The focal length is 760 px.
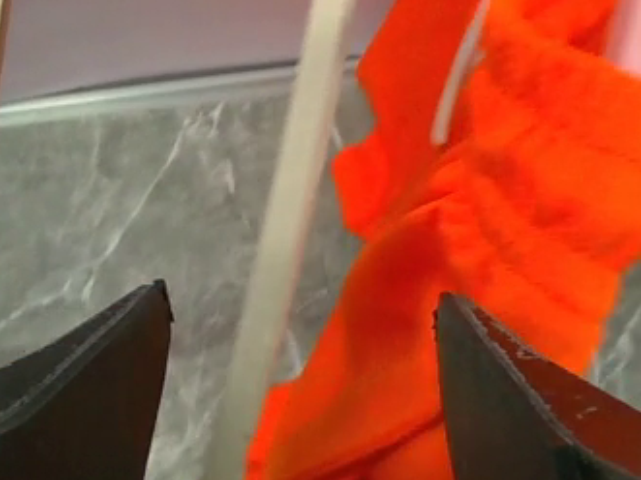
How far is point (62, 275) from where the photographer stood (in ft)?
1.919

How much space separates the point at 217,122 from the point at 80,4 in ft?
0.491

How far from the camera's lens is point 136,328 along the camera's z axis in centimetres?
12.5

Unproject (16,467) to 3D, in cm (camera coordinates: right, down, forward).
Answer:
(-3.2, 2.4, 8.1)

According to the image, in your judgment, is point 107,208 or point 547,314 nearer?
point 547,314

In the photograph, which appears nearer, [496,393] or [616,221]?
[496,393]

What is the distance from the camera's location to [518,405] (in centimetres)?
9.1

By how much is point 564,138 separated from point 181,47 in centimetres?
52.9

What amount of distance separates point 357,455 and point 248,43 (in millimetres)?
522

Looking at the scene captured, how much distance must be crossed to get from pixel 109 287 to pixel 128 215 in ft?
0.201

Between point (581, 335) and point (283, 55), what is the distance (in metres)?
0.556

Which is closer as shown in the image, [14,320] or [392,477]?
[392,477]

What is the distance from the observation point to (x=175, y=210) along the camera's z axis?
24.24 inches

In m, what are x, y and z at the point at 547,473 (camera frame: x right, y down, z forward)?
(0.022, 0.023, 0.075)

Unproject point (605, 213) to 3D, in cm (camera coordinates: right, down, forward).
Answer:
(5.3, -0.5, 14.1)

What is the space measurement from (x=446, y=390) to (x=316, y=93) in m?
0.062

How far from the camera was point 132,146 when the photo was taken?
633 millimetres

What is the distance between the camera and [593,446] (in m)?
0.076

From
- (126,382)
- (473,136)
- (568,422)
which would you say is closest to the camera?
(568,422)

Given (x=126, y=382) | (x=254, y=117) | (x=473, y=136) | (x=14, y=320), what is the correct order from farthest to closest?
(x=254, y=117), (x=14, y=320), (x=473, y=136), (x=126, y=382)

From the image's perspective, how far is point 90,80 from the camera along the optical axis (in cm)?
64.2

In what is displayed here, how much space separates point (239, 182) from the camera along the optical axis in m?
0.631

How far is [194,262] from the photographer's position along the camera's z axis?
1.971 feet
